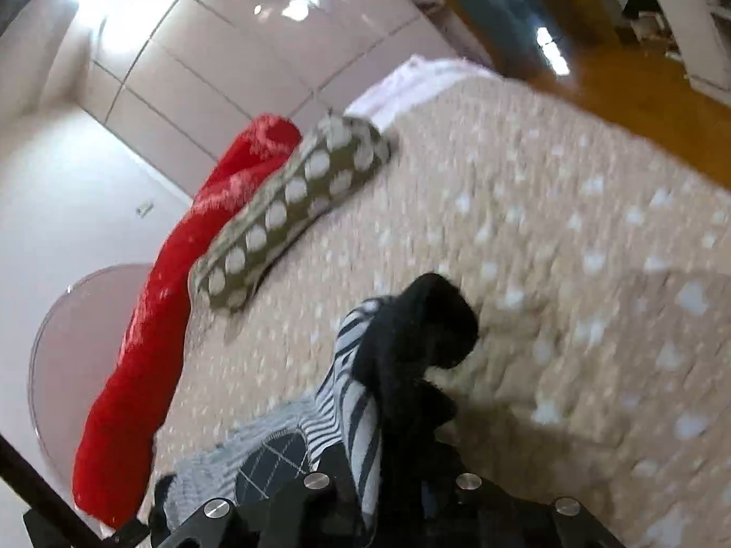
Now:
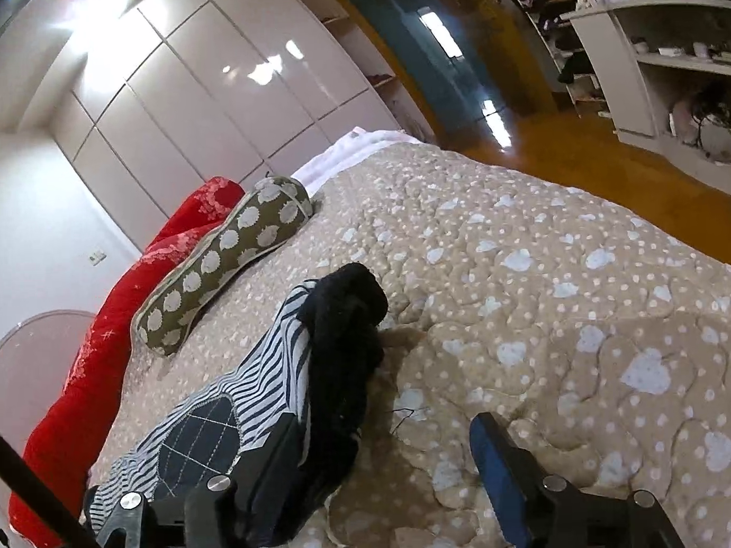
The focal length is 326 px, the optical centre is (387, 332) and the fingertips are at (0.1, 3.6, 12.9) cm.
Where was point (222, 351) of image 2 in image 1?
[306, 329]
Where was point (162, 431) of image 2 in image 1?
[238, 456]
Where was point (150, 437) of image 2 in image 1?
[225, 455]
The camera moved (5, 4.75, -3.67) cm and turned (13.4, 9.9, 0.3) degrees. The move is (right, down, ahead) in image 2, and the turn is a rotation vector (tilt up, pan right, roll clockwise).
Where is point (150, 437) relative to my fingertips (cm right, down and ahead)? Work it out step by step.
Same point in image 1: (225, 455)
Lens distortion: too large to triangulate
Depth by eye ≈ 21.4 cm
Right of the camera ≈ -20.4 cm
Down from the camera ≈ 9.1 cm
From the fingertips = (right, down, depth) - fingertips = (-20.4, 9.1, 21.4) - (0.1, 3.6, 12.9) = (-20.5, 5.5, 8.5) cm
Would the fingertips close on that exact spot? no
